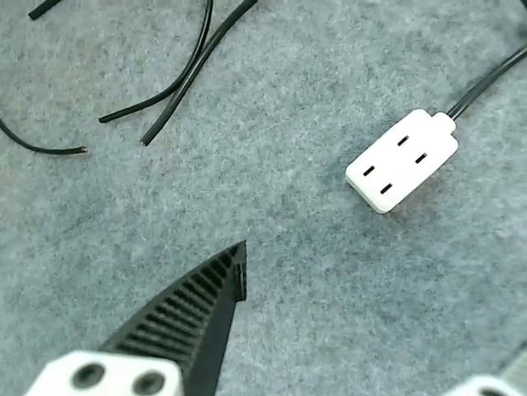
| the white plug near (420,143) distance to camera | 17.7 cm. |
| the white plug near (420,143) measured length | 5.7 cm. |
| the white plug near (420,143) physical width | 2.9 cm. |
